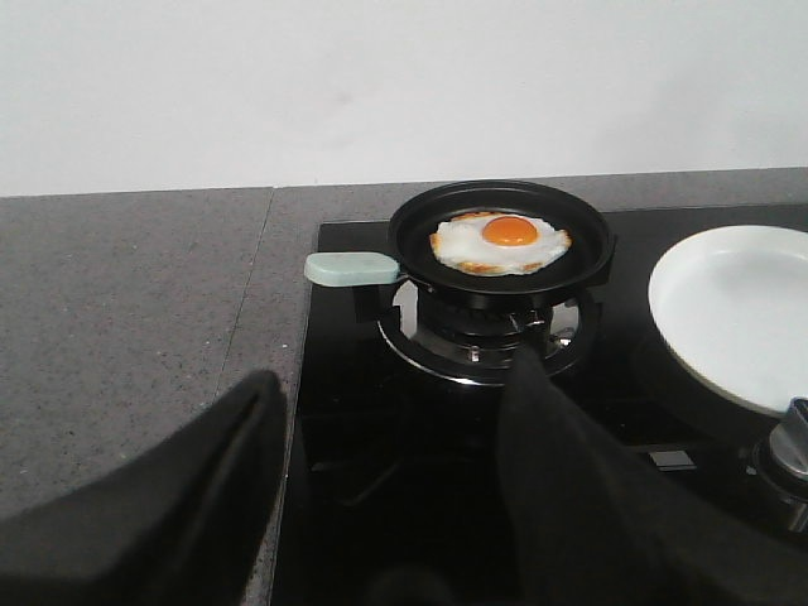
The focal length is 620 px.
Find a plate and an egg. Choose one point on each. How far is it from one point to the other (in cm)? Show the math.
Plate: at (727, 291), depth ≈ 51.7 cm
Egg: at (477, 243), depth ≈ 47.5 cm
Offset across the image ≈ 21.5 cm
Depth offset = 51.7 - 47.5 = 4.2 cm
Straight-line distance = √(offset across the image² + depth offset²) = √(21.5² + 4.2²) = 21.9 cm
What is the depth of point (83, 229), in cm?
66.4
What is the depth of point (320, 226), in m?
0.656
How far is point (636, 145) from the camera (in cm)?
73.8
